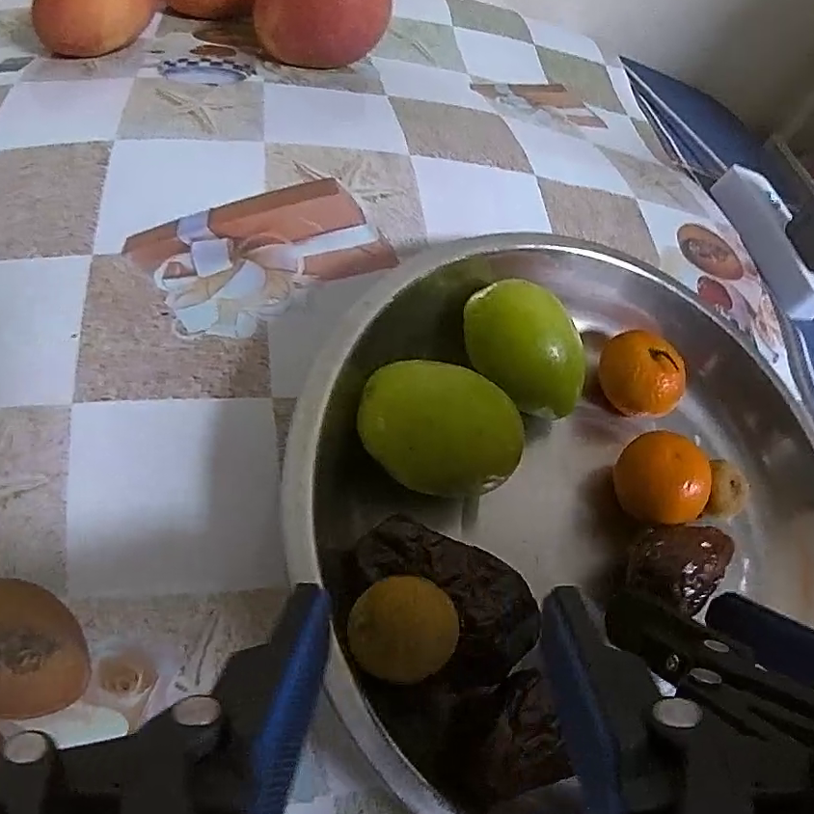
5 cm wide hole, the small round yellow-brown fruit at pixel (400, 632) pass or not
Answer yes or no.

Yes.

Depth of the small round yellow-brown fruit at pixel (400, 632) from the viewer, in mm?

From the lens, the small round yellow-brown fruit at pixel (400, 632) is about 129 mm away.

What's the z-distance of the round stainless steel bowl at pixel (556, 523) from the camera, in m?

The round stainless steel bowl at pixel (556, 523) has a depth from the camera of 0.202 m.

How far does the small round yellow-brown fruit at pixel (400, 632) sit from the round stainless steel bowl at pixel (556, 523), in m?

The distance of the round stainless steel bowl at pixel (556, 523) from the small round yellow-brown fruit at pixel (400, 632) is about 0.090 m.

